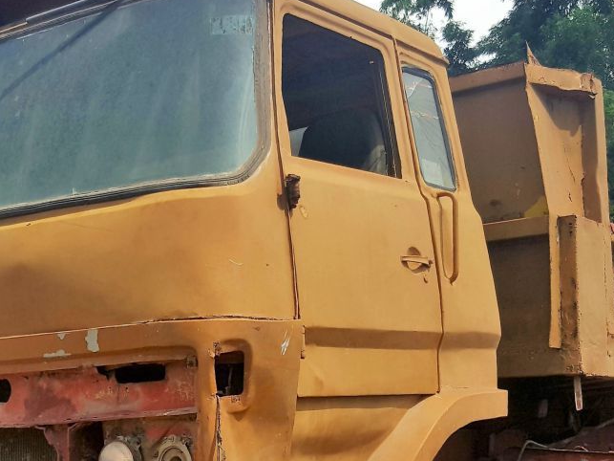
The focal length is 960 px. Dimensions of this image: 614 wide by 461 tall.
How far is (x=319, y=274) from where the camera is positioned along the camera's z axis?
326 centimetres

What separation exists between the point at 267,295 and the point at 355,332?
1.64 feet

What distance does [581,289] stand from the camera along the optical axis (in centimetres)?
479

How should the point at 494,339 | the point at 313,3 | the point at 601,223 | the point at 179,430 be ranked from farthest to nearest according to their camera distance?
1. the point at 601,223
2. the point at 494,339
3. the point at 313,3
4. the point at 179,430

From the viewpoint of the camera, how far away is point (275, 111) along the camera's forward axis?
327cm

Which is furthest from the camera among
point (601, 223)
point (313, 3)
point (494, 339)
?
point (601, 223)

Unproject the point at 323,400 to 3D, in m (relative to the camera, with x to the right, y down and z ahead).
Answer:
(0.06, 0.58, 3.29)

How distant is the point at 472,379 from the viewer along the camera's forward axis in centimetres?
406

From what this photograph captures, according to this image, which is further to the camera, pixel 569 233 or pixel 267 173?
pixel 569 233

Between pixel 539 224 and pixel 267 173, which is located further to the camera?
pixel 539 224

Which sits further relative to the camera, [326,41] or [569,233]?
[569,233]

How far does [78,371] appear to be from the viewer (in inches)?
118

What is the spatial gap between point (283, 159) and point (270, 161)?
2.8 inches

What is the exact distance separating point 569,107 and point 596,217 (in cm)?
65

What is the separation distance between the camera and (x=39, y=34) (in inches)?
148

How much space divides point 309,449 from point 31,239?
117cm

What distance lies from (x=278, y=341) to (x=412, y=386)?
2.91 ft

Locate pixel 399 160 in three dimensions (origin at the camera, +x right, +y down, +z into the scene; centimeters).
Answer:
(38, -29, 391)

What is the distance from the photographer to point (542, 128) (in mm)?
5070

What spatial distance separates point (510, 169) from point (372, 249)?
5.87ft

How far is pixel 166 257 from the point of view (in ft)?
9.55

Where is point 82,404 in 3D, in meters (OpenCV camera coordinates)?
(-0.70, 0.54, 2.99)

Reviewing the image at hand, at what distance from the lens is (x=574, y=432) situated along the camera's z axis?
551 cm
